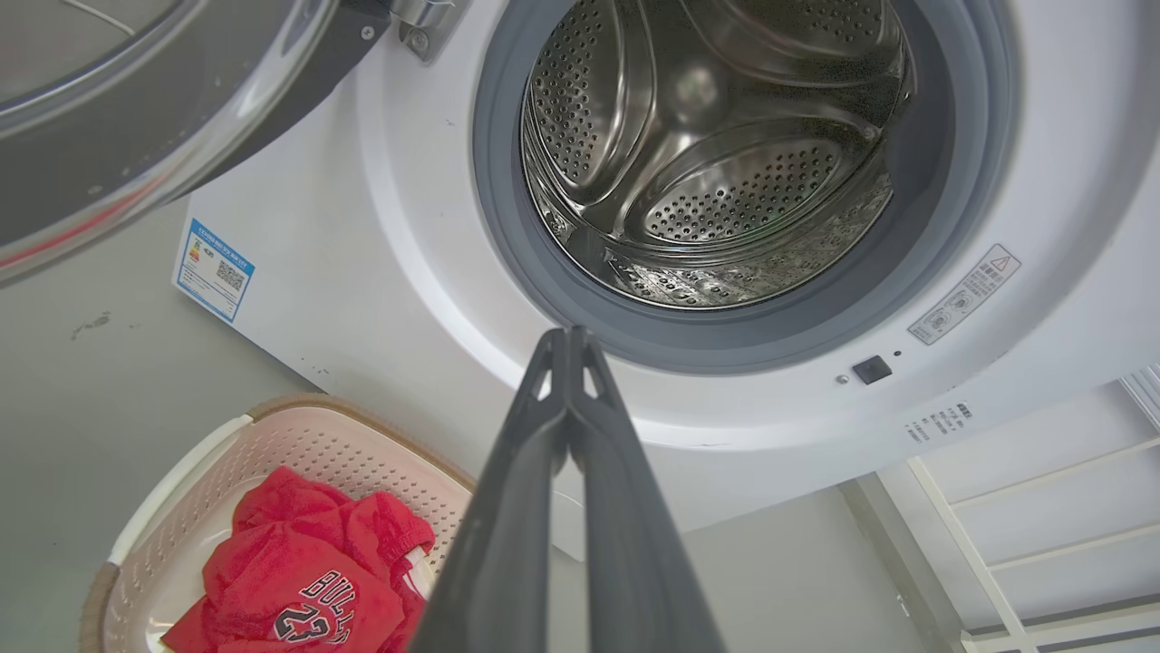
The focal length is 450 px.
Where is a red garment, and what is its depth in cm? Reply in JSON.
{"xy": [308, 590], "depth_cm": 33.4}
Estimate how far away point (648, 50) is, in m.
0.583
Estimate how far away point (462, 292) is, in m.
0.406
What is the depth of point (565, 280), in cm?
40.6
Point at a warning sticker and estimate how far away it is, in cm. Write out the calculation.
Location: (1000, 264)
Endpoints: (921, 339), (1010, 253)
Size in pixels = √((1010 − 921)² + (339 − 253)²) = 124 px
Physical size ≈ 8.1 cm
Depth = focal length × physical size / size in pixels = 450 × 8.1 / 124 = 29.4 cm
